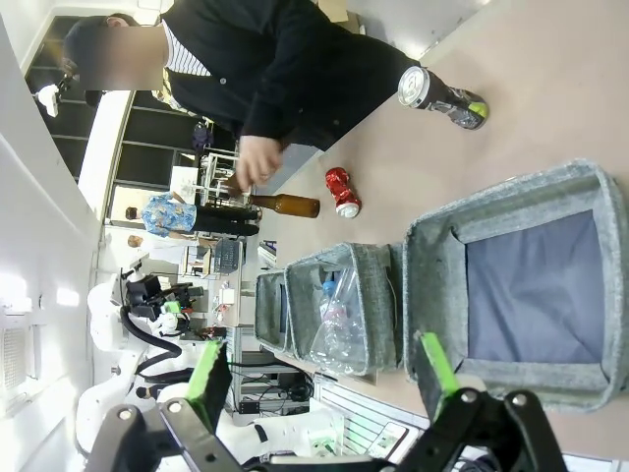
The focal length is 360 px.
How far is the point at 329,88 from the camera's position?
0.790 meters

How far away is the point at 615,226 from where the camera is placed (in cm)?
21.1

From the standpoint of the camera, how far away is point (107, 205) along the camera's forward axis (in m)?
4.977

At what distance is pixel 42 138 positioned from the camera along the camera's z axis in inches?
97.61

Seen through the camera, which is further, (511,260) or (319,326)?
(319,326)

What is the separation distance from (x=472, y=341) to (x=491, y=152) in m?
0.259

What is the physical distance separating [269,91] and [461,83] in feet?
1.188

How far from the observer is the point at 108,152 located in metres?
4.840

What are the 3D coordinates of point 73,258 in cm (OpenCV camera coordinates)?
(-301.8, 17.9, 371.6)

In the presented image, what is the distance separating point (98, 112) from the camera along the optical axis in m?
4.830

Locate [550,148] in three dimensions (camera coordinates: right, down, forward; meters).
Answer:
(0.282, -0.113, 0.349)

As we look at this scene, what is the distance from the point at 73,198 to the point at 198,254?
1802 mm

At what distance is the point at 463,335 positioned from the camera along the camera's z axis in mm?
448

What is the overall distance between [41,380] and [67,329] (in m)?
0.992

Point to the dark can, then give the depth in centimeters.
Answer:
[442,96], 41.0 centimeters

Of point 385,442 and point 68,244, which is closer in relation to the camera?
point 385,442

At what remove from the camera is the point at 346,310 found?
2.454ft

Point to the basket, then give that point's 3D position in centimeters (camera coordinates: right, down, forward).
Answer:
[491,202], at (20.3, -4.8, 37.1)

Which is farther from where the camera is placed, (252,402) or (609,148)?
(252,402)
